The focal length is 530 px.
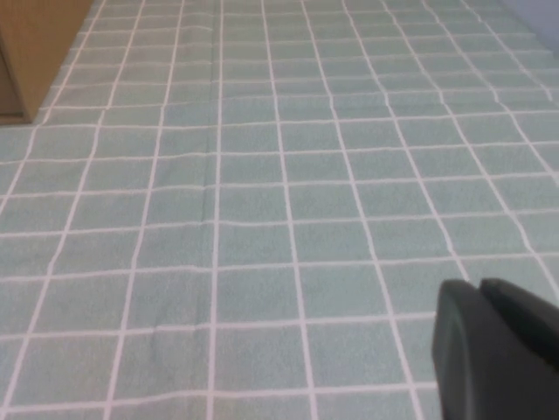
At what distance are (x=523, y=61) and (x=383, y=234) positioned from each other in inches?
11.35

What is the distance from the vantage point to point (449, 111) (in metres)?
0.432

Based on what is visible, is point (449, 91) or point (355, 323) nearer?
point (355, 323)

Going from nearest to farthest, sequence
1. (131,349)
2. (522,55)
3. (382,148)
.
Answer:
1. (131,349)
2. (382,148)
3. (522,55)

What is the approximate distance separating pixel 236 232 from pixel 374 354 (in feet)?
0.370

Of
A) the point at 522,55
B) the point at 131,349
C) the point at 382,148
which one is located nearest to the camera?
the point at 131,349

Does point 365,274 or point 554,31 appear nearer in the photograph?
point 365,274

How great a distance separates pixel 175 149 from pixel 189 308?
0.152 m

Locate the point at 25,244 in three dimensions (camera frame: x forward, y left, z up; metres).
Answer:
(0.317, 0.147, -0.017)

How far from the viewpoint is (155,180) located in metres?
0.362

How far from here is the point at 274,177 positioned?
0.366 metres

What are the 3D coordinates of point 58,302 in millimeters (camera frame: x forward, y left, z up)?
(283, 114, -46)

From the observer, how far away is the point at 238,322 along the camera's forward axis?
0.271 meters

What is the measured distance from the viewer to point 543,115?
0.426 m

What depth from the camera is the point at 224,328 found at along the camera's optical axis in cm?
26.8

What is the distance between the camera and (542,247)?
31.3cm

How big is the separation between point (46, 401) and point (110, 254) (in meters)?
0.093

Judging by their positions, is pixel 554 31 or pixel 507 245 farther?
pixel 554 31

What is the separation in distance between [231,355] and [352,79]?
0.305m

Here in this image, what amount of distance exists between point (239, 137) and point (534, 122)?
0.755 feet

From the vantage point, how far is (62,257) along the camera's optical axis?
30.8 cm

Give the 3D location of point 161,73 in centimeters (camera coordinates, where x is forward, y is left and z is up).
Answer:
(48.5, 10.2, 13.1)

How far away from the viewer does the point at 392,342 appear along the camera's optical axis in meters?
0.262
